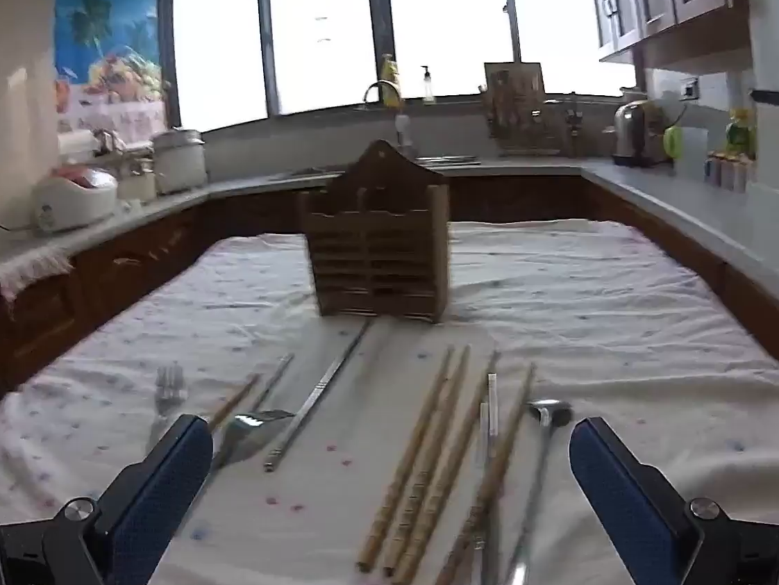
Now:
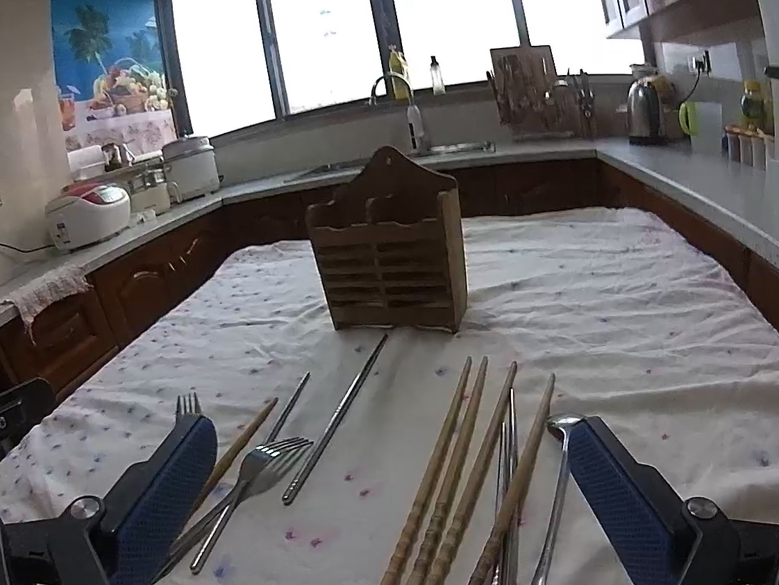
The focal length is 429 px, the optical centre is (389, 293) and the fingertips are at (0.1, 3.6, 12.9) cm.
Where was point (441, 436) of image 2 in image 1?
[422, 414]
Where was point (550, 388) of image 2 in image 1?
[530, 374]
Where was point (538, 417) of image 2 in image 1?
[518, 399]
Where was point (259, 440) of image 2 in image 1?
[240, 411]
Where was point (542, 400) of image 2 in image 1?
[522, 385]
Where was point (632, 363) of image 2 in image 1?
[610, 356]
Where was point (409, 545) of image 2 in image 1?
[392, 510]
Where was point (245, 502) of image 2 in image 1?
[226, 468]
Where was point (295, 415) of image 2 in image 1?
[277, 390]
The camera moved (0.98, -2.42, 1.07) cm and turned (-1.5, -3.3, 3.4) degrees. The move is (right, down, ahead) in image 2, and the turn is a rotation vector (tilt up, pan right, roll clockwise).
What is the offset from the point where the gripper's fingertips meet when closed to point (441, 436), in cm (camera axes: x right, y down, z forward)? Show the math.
Same point in image 1: (422, 414)
Lens distortion: too large to triangulate
Depth by eye ≈ 28.2 cm
Right of the camera ≈ 3.5 cm
Down from the camera ≈ 9.9 cm
Offset = (right, down, depth) − fingertips = (3.5, 9.9, 28.2) − (0.1, 3.6, 12.9) = (3.4, 6.3, 15.3) cm
Between the fingers? no
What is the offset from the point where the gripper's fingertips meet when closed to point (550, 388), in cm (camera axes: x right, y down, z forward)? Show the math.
Same point in image 1: (530, 374)
Lens distortion: too large to triangulate
Depth by eye ≈ 30.7 cm
Right of the camera ≈ 12.4 cm
Down from the camera ≈ 7.3 cm
Offset = (right, down, depth) − fingertips = (12.4, 7.3, 30.7) − (0.1, 3.6, 12.9) = (12.3, 3.7, 17.8) cm
Between the fingers? no
